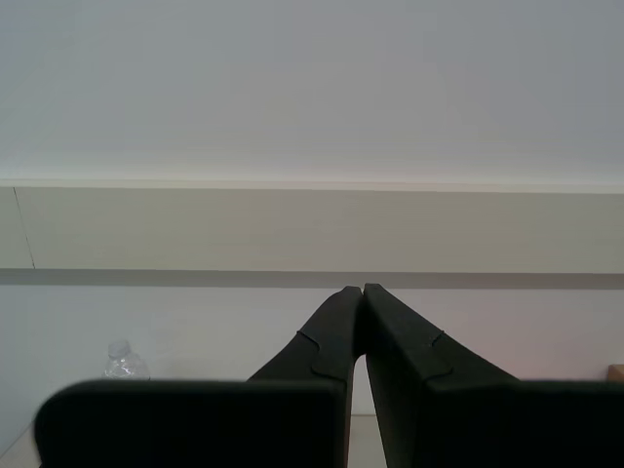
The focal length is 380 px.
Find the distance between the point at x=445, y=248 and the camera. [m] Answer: 0.421
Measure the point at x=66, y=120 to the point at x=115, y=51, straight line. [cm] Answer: 8.8
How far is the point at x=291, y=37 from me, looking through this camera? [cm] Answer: 36.7
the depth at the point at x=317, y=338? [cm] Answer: 7.0
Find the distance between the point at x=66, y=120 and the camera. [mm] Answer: 388
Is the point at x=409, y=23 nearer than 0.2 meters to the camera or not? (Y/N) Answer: N
